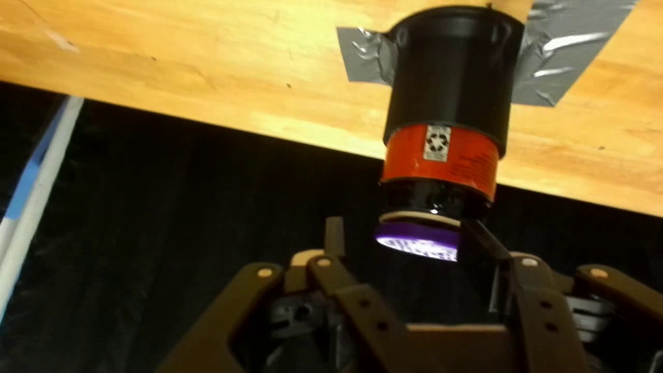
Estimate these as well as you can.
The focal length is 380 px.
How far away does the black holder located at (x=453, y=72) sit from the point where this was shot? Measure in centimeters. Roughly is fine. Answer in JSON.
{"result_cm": 22}

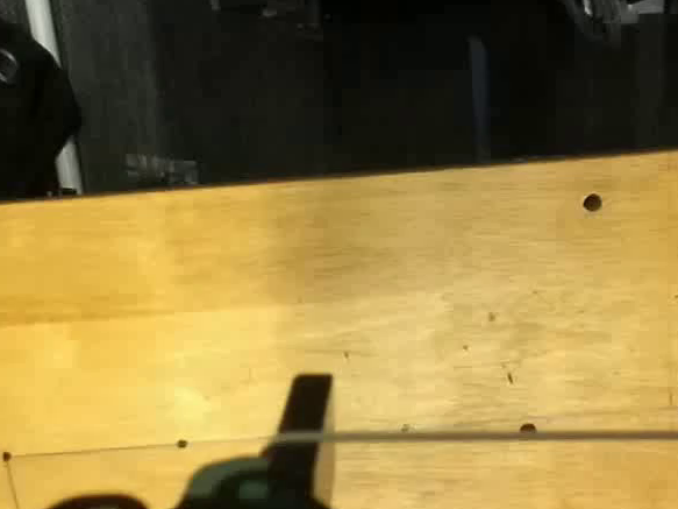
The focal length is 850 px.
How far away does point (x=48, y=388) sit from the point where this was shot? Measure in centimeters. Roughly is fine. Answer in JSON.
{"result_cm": 49}

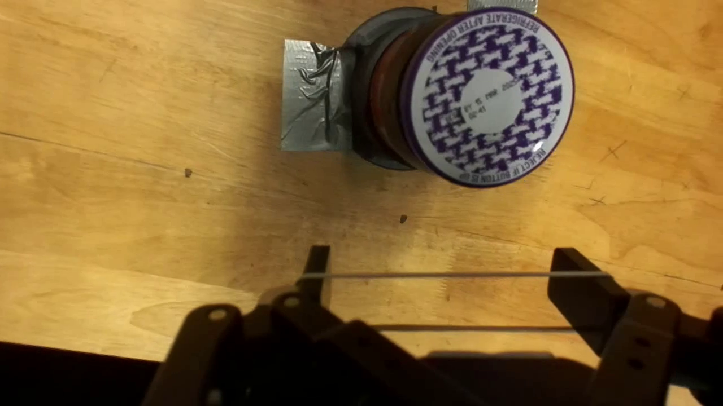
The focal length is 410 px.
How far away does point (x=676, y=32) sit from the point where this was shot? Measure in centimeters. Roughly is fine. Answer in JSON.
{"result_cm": 29}

